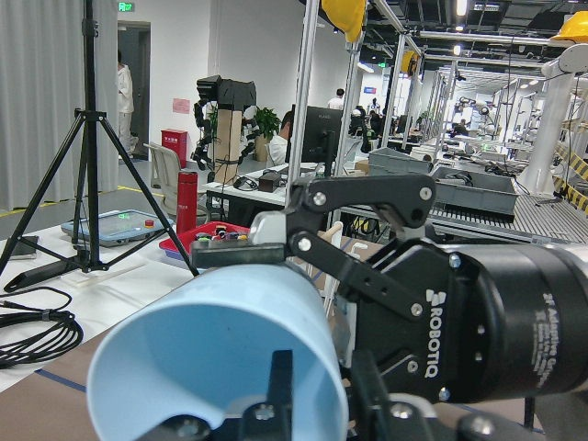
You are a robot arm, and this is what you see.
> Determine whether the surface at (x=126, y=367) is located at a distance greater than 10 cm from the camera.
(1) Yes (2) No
(1) Yes
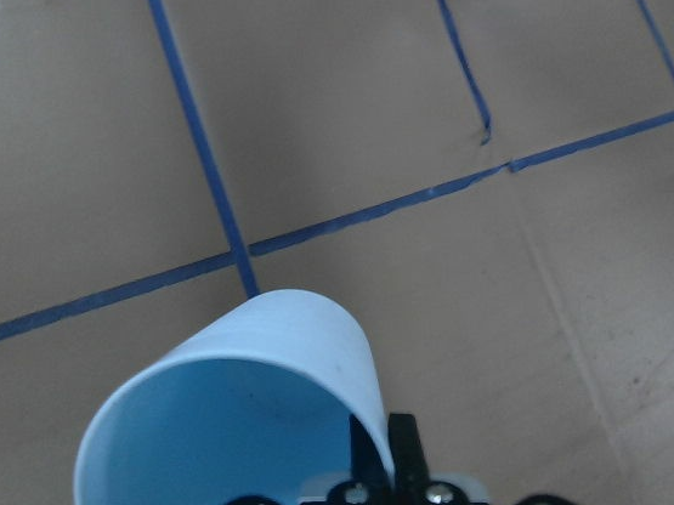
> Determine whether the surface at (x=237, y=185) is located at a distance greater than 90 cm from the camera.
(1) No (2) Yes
(1) No
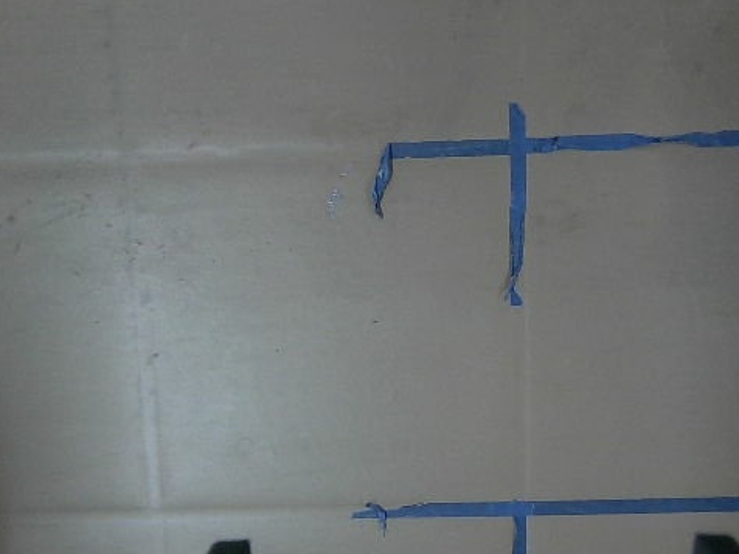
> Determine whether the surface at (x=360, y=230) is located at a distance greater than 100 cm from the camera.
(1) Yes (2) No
(2) No
